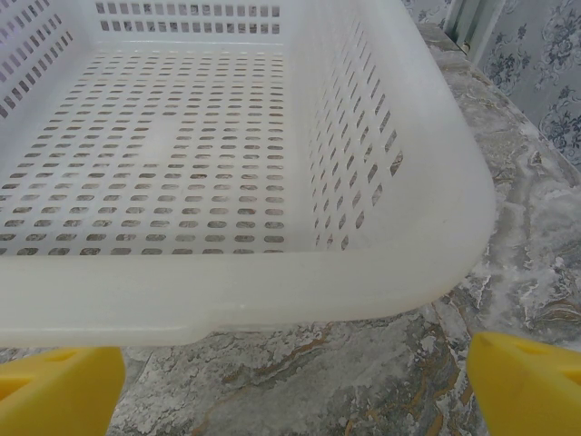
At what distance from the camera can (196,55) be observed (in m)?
0.32

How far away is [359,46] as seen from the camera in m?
0.17

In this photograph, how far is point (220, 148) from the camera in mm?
239

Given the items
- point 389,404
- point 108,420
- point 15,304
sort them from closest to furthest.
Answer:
point 15,304 → point 108,420 → point 389,404

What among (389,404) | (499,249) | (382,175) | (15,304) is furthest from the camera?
(499,249)

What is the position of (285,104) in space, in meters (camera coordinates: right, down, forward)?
(-0.005, -0.089, 0.275)

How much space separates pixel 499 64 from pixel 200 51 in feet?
1.07

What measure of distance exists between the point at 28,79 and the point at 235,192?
0.594ft

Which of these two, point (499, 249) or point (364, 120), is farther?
point (499, 249)

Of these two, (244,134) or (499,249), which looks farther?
(244,134)

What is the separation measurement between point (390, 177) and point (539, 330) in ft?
0.40

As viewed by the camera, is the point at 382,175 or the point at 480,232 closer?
the point at 480,232

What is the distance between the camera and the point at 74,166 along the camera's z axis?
22.4 cm

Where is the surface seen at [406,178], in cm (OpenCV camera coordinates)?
(3.4, -1.2, 10.6)

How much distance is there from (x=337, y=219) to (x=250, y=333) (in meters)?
0.07

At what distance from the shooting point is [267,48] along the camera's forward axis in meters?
0.33

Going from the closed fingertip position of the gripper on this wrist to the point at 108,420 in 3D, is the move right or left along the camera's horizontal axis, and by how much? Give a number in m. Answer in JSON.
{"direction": "left", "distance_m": 0.047}

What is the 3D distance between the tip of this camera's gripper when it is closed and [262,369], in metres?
0.07

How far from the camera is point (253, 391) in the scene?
148 mm

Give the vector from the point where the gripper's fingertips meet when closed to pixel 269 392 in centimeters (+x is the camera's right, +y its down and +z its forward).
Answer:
(-1.1, 3.8, 5.4)

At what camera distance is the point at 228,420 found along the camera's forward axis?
14.1cm

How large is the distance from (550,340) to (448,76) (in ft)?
0.82

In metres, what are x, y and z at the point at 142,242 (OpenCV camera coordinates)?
(-0.079, 0.013, 0.188)

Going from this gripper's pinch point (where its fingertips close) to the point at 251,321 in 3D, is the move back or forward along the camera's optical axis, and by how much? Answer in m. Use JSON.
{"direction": "back", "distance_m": 0.030}

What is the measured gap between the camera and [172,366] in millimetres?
153

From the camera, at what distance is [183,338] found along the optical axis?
0.06 m

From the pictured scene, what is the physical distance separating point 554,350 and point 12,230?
239mm
